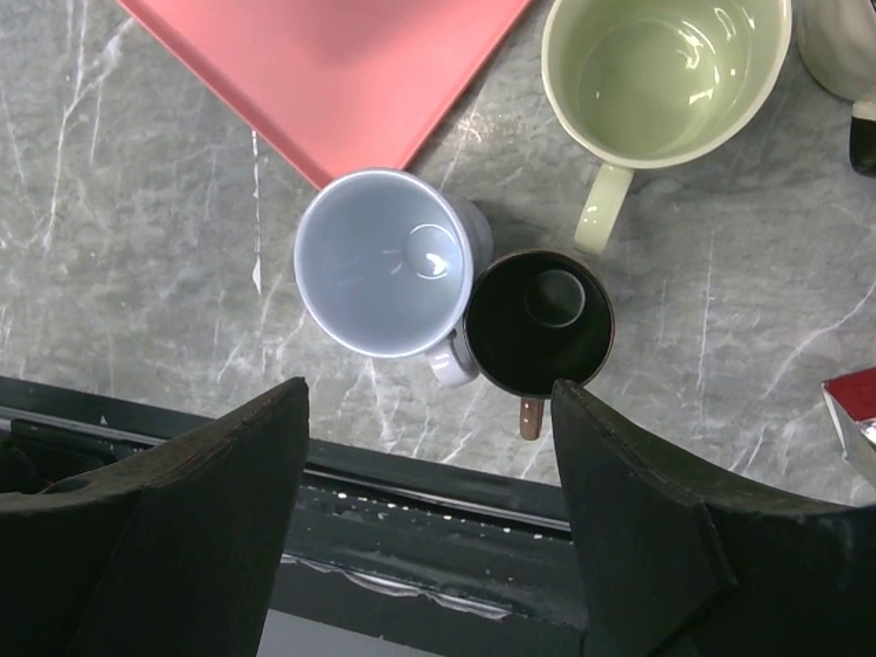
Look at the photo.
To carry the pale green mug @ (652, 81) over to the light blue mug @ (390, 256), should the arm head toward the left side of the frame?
yes
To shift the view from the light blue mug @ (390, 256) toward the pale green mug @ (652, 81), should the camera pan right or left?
right
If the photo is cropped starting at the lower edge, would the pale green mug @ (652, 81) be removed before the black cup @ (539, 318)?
no
